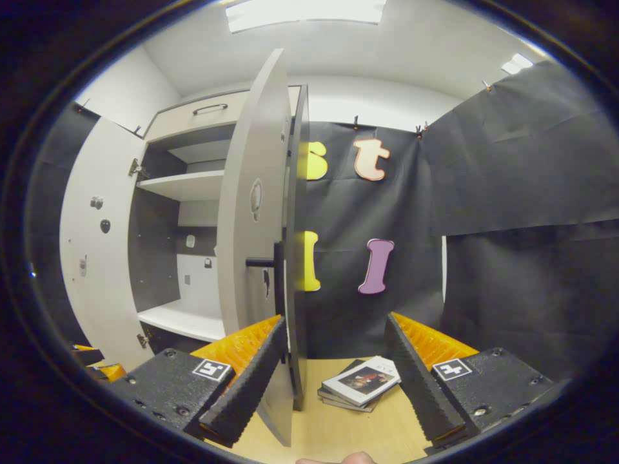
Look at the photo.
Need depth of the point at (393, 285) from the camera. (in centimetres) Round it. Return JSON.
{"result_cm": 87}
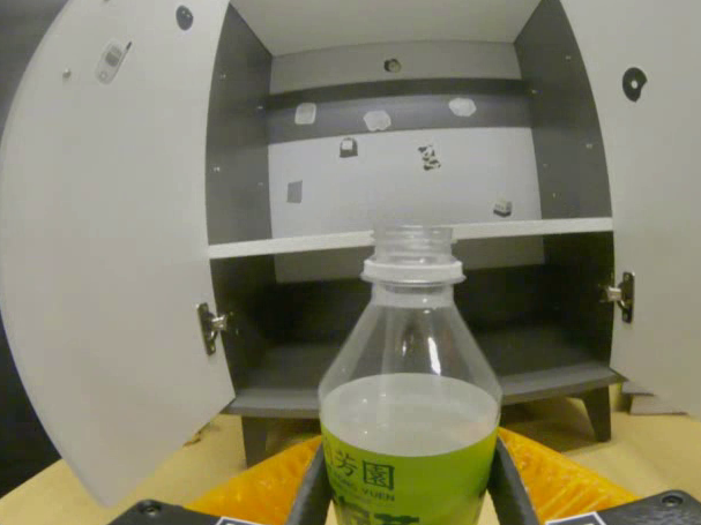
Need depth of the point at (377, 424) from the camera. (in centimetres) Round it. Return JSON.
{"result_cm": 10}
